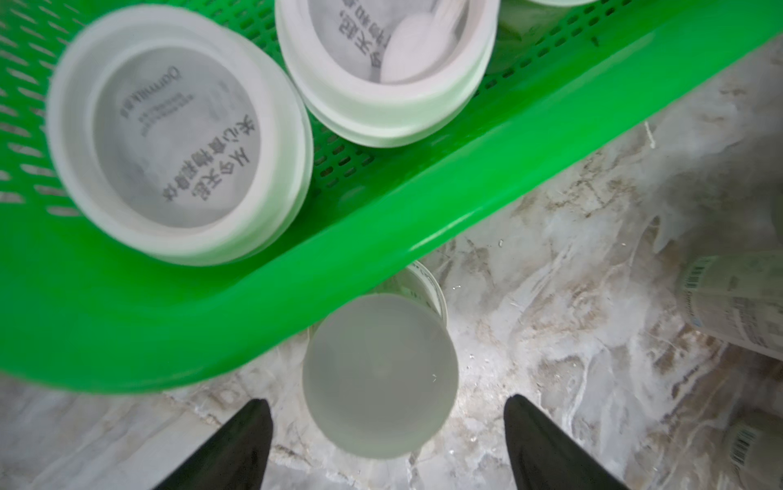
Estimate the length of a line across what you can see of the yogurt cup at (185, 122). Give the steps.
Real size ≈ 6.3 cm
Edges: (123, 243), (232, 32)
Size in pixels = √((232 - 123)² + (243 - 32)²) = 237 px
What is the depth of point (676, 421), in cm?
17.0
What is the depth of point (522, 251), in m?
0.17
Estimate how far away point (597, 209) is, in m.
0.17
